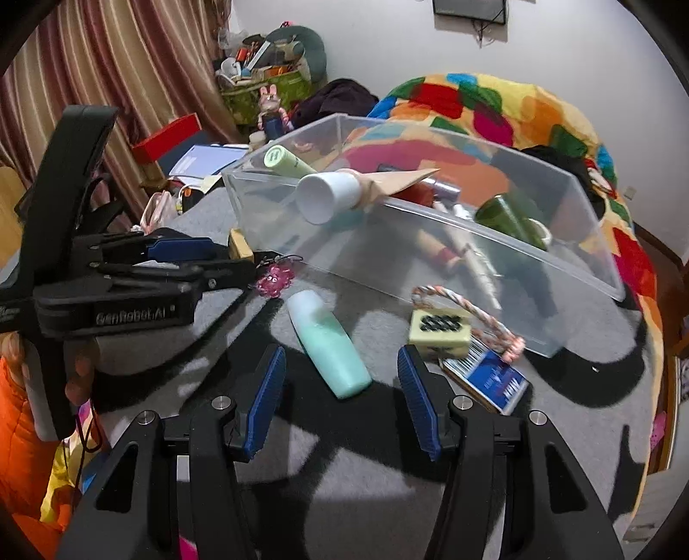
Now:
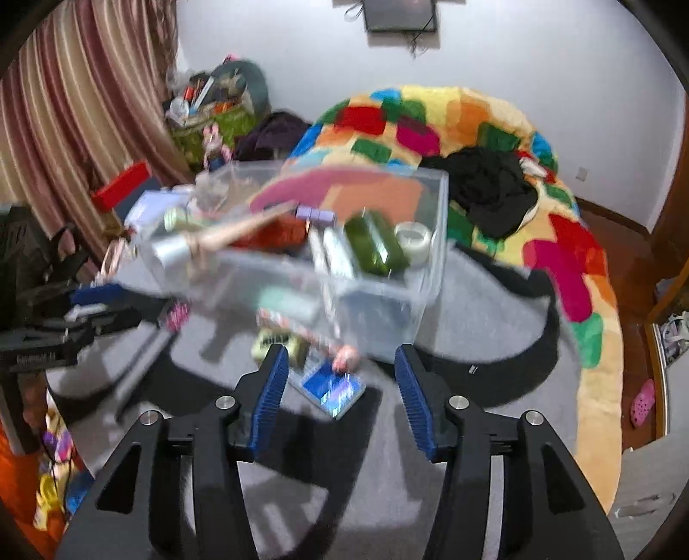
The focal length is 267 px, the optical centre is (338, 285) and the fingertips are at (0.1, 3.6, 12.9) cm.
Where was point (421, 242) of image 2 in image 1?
[546, 236]
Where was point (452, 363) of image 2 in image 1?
[580, 362]
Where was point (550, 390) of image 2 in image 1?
[639, 397]
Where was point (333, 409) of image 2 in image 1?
[501, 406]
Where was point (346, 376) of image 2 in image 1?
[510, 369]
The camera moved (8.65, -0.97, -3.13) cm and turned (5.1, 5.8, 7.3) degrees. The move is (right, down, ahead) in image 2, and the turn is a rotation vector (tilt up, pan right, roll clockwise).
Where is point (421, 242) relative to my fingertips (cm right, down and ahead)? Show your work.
Match in image 1: (546, 236)
Lens distortion: too large to triangulate
Depth ≈ 22.4 cm
Right of the camera ≈ 7.3 cm
Down from the camera ≈ -3.8 cm
From the fingertips = (right, down, depth) - fingertips = (7.3, -3.8, 22.4) - (0.1, 3.6, 12.9) = (7.2, -7.4, 9.5) cm
Would closing now pinch that exact spot? no
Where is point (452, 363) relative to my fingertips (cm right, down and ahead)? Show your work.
Match in image 1: (580, 362)
Lens distortion: too large to triangulate
Depth ≈ 16.9 cm
Right of the camera ≈ 8.0 cm
Down from the camera ≈ 5.5 cm
From the fingertips = (right, down, depth) - fingertips = (8.0, 5.5, 16.9) - (0.1, 3.6, 12.9) = (7.9, 1.9, 4.0) cm
Would closing now pinch that exact spot? no
